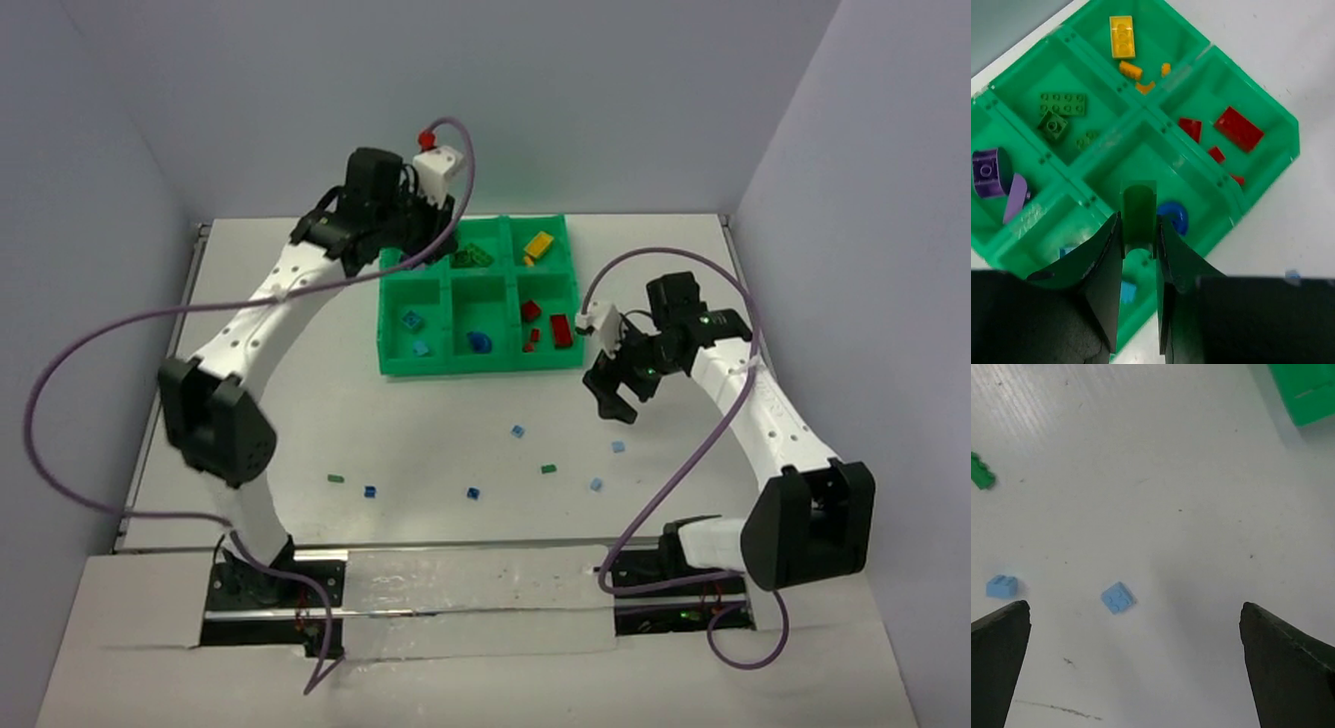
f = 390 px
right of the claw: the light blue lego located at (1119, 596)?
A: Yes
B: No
B
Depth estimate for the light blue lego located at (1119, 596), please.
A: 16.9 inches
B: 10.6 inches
B
